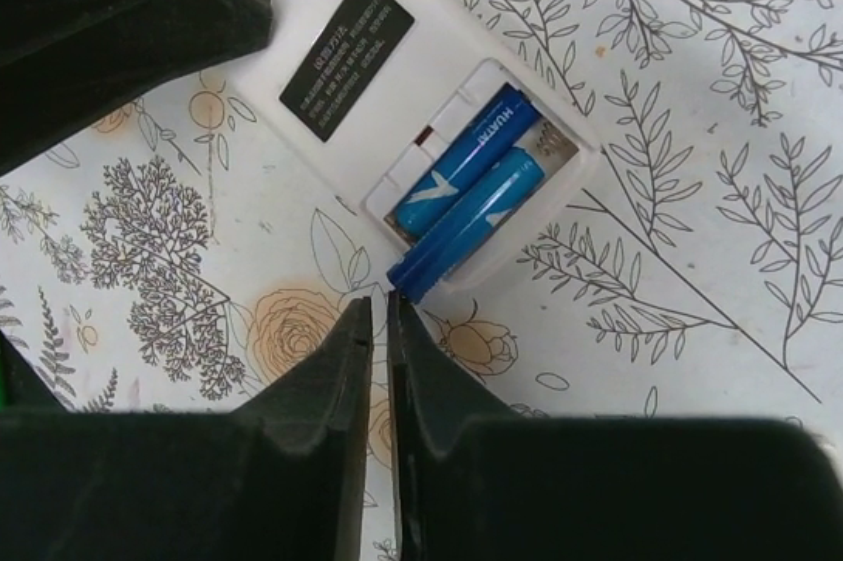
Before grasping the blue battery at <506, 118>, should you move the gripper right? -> yes
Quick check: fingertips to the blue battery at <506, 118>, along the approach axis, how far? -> 2.6 cm
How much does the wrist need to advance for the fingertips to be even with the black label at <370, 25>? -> 4.4 cm
